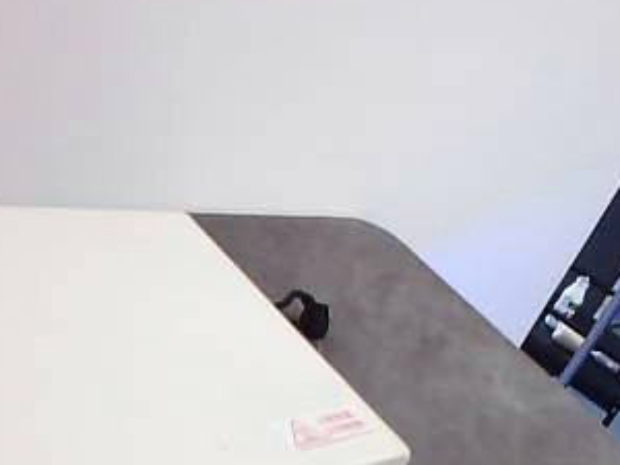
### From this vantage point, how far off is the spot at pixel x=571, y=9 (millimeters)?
1155

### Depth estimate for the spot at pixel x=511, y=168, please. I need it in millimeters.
1296

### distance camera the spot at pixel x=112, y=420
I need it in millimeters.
372

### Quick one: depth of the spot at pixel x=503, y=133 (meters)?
1.234

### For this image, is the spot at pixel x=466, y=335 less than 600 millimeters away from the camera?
nope

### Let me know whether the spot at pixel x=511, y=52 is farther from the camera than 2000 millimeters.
nope

